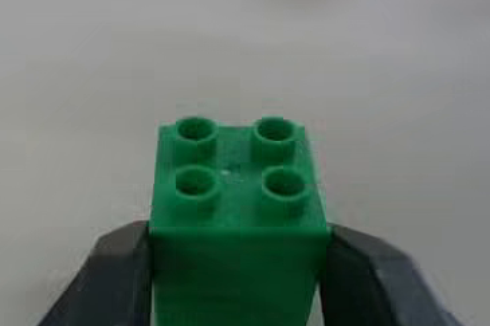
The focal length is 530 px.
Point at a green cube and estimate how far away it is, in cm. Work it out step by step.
Location: (238, 235)
Opposite edges: (151, 236), (328, 236)
Apparent span = 328 - 151 = 177 px
Physical span: about 3.0 cm
Distance from the camera = focal length * physical span / apparent span = 530 * 3.0 / 177 = 9.0 cm
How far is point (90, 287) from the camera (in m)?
0.072
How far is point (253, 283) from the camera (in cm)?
9.9
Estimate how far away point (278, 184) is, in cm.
9.6
